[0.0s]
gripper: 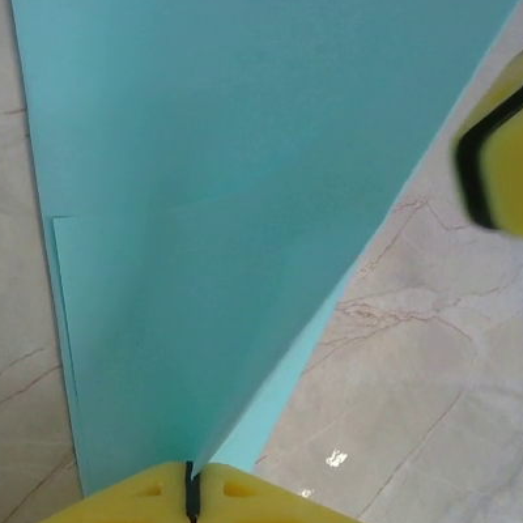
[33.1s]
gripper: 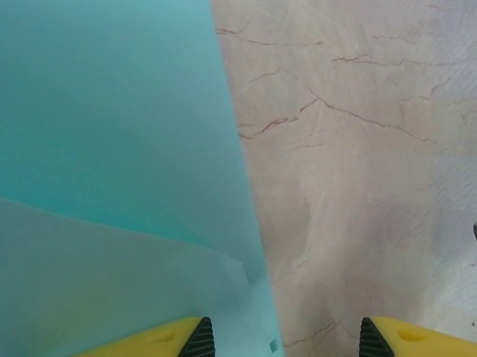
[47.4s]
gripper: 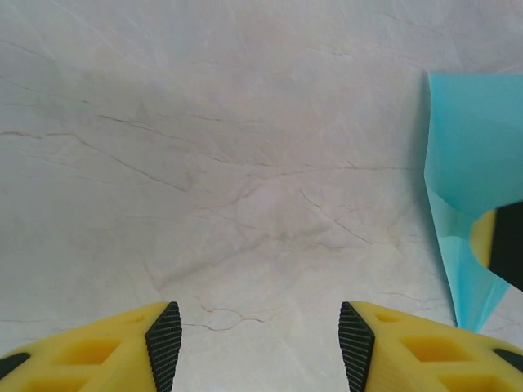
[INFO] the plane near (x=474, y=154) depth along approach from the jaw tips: 0.155 m.
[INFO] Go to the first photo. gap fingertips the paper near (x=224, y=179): 0.065 m.
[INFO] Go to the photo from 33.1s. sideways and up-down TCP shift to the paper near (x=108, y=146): 0.037 m to the left and 0.048 m up.
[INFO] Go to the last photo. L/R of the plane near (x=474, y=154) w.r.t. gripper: Right.
